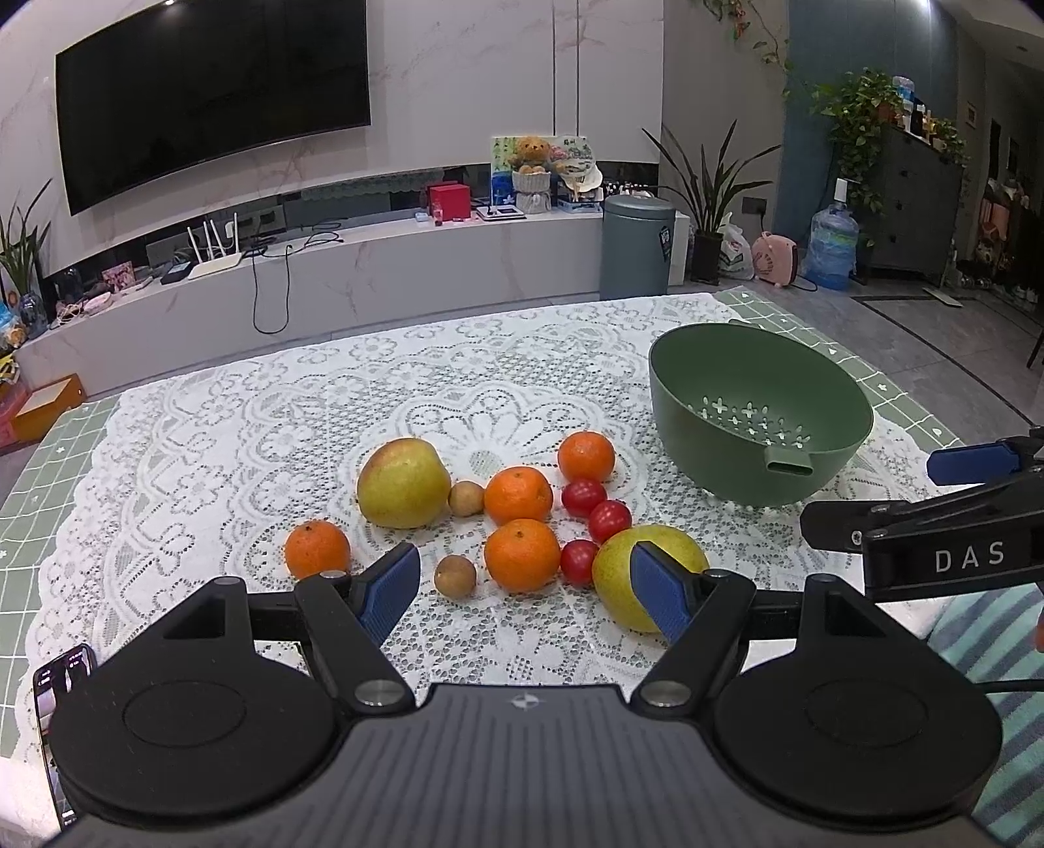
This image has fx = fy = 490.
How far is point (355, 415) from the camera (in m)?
0.460
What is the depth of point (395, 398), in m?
0.482
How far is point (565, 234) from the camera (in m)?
1.644
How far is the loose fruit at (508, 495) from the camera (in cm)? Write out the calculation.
Actual size ≈ 4.7 cm
Edges: (483, 498), (552, 491)
Apparent size = √((552 − 483)² + (498 − 491)²) = 69 px
Distance from the camera = focal length × actual size ÷ apparent size = 490 × 4.7 ÷ 69 = 33.4 cm
